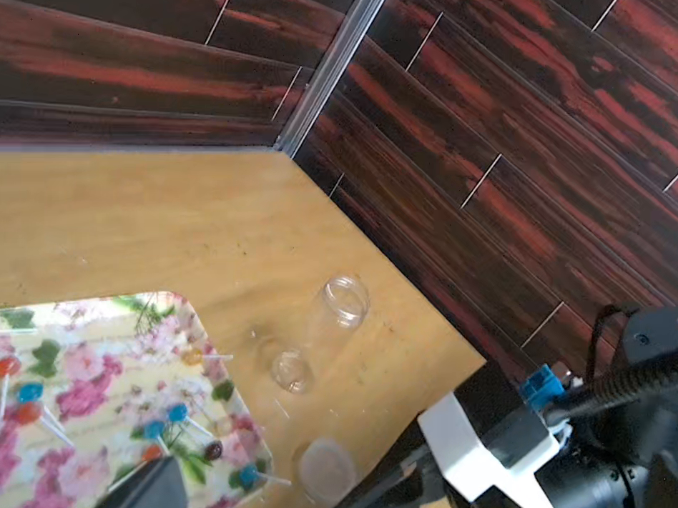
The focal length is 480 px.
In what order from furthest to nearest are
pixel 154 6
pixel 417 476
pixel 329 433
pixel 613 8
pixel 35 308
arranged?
pixel 613 8 > pixel 154 6 > pixel 329 433 > pixel 35 308 > pixel 417 476

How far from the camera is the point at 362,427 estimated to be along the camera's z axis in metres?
0.55

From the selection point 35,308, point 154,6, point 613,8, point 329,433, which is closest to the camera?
point 35,308

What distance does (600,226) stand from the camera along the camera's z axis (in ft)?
2.32

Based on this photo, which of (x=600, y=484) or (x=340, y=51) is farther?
(x=340, y=51)

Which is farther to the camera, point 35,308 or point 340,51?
point 340,51

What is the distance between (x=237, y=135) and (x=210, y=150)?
0.09 meters

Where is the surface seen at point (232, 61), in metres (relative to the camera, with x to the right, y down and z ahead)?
(-0.156, -0.276, 0.737)

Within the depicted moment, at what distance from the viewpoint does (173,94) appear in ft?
2.30

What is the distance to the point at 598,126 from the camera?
68.2cm

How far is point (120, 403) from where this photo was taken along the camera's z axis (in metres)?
0.43

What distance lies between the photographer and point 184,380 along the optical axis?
0.47 meters

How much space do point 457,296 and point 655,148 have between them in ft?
1.29

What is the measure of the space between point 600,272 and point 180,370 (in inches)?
24.10

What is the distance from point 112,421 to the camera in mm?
415

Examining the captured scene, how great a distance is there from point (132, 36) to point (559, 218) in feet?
2.13

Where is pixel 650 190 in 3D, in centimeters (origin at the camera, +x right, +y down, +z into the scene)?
(47.1, -8.9, 66.2)

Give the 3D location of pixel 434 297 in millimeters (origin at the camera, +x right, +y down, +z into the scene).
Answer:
(182, 73, 878)

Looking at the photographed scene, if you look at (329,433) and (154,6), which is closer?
(329,433)

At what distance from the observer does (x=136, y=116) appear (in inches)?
27.01

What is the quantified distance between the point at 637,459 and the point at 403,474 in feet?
0.41

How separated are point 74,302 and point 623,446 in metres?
0.44

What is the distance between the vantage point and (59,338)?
441mm
